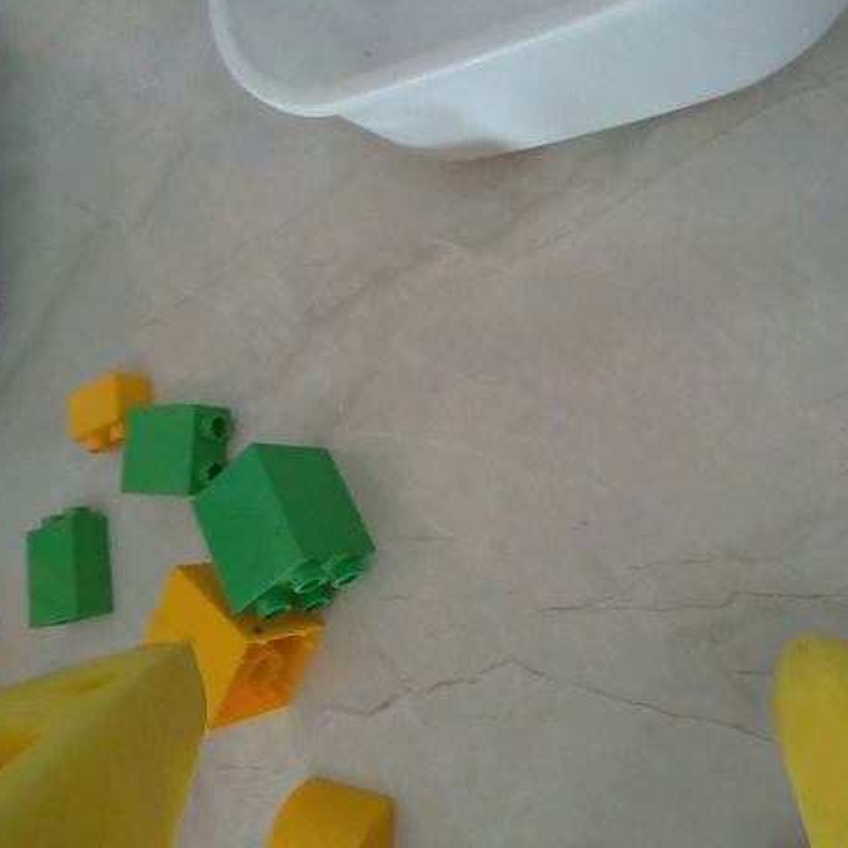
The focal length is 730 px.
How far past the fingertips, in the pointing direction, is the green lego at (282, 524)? About 9.6 cm along the axis.
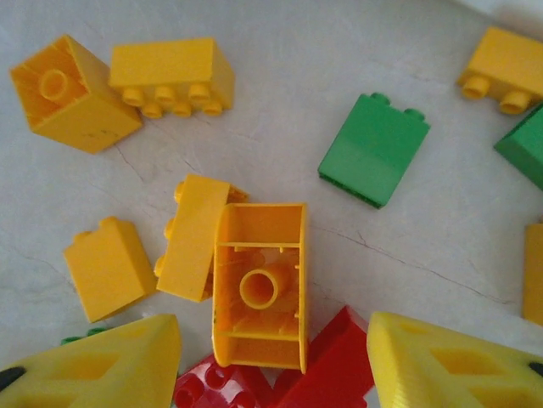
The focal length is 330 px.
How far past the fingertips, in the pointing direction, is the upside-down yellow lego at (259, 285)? About 2.8 cm along the axis.
